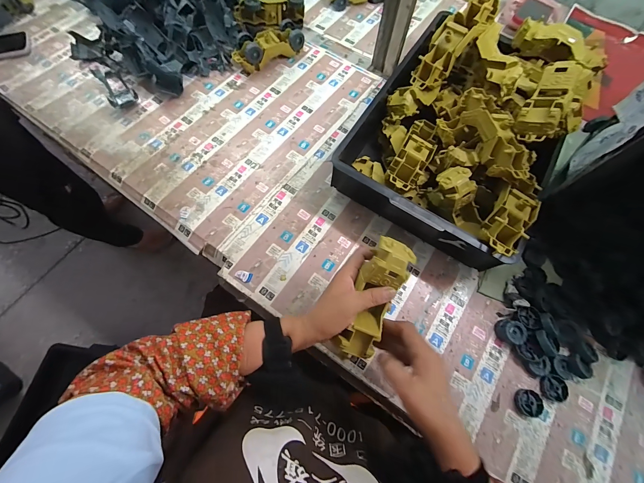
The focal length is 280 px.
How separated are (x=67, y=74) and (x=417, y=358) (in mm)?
946

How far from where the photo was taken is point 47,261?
3.989ft

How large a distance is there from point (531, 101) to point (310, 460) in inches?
23.15

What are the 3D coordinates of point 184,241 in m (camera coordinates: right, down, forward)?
(-0.260, 0.000, 0.527)

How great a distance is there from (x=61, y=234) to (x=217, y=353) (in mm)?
1401

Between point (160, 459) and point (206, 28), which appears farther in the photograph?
point (206, 28)

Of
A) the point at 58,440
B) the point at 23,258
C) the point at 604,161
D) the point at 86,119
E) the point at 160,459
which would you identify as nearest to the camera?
the point at 58,440

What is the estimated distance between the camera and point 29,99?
62.4 centimetres

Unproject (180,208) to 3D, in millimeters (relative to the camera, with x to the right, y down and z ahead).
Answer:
(-271, -63, 535)

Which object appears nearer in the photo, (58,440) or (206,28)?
(58,440)

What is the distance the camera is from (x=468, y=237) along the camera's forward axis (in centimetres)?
43.5

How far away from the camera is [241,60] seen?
25.54 inches

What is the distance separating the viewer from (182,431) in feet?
1.525

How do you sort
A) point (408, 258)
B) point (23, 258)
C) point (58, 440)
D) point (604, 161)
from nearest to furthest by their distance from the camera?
point (58, 440) < point (408, 258) < point (604, 161) < point (23, 258)

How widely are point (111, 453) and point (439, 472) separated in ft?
1.079

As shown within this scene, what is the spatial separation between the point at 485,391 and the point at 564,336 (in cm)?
16.2

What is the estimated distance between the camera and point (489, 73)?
1.595ft

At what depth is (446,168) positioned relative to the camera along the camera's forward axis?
486 millimetres

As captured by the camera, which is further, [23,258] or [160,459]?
[23,258]

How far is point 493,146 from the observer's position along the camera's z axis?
1.450 feet

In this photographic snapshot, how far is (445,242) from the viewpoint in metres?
0.490

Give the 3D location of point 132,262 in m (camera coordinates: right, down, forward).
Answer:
(-0.813, 0.089, 1.197)

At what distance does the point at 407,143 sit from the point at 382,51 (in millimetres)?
296
